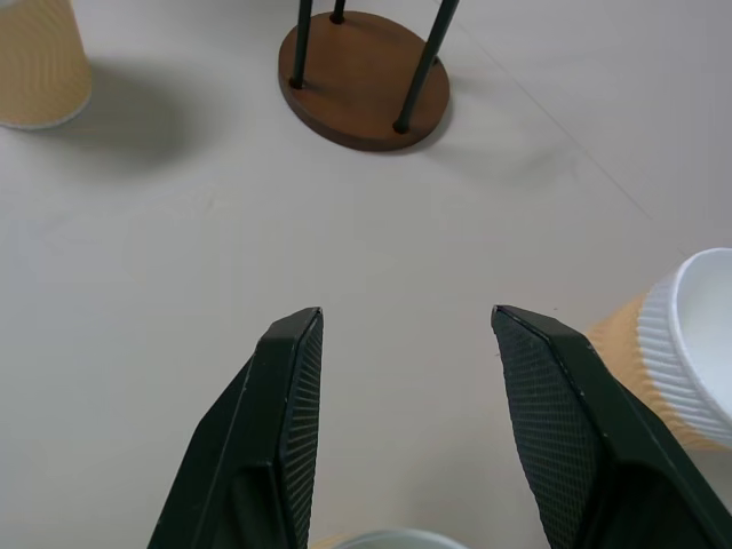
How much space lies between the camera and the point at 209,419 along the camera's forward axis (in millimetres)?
66

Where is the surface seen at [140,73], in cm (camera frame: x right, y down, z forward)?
(-12.6, -11.5, 25.5)

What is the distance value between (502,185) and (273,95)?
151 millimetres

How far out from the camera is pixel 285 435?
0.062 m

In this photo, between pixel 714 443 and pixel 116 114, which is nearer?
pixel 714 443

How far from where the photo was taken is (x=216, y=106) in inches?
10.19

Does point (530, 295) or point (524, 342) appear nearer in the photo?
point (524, 342)

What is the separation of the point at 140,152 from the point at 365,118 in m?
0.124

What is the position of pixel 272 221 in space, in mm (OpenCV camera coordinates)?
(-46, -29, 238)

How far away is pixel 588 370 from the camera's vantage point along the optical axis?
0.227 ft

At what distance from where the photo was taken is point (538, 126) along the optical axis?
309mm

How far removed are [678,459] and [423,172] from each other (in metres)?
0.230

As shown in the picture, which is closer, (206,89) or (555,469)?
(555,469)

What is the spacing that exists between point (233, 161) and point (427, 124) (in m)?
0.117

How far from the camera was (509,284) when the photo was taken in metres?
0.253

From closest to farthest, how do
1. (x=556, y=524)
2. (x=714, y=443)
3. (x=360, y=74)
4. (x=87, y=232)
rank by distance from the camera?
(x=556, y=524), (x=714, y=443), (x=87, y=232), (x=360, y=74)

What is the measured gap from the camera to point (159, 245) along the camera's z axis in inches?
8.56

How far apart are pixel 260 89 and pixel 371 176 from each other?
8.6cm

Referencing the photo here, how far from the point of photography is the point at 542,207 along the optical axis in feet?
0.927

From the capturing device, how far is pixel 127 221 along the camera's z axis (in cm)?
21.9

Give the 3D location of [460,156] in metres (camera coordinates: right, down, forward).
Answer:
(0.062, -0.075, 0.284)

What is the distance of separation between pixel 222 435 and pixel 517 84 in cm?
32.9

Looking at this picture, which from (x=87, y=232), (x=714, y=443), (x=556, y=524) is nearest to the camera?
(x=556, y=524)
